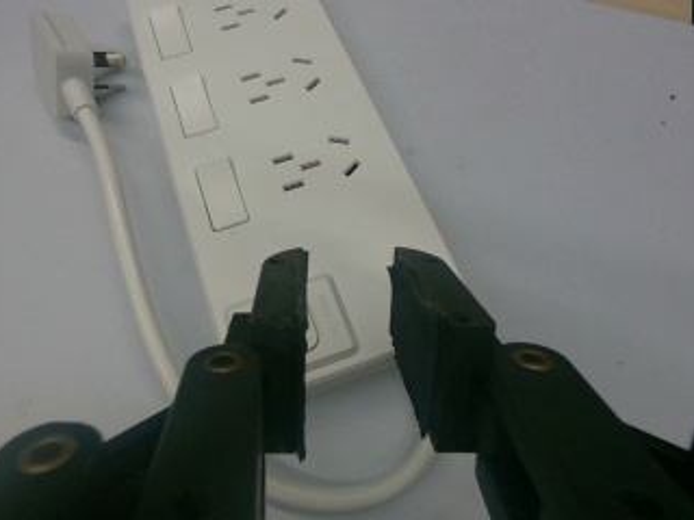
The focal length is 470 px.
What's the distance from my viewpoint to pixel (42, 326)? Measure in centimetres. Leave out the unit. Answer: 17.3
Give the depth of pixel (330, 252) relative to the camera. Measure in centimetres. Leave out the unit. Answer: 16.4
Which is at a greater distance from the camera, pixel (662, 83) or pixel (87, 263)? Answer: pixel (662, 83)
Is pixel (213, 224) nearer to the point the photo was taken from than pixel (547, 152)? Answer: Yes
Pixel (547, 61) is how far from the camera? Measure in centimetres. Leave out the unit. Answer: 23.6
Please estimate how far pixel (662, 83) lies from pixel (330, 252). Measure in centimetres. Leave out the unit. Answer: 18.8
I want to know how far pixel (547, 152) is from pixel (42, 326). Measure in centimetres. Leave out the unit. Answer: 22.2
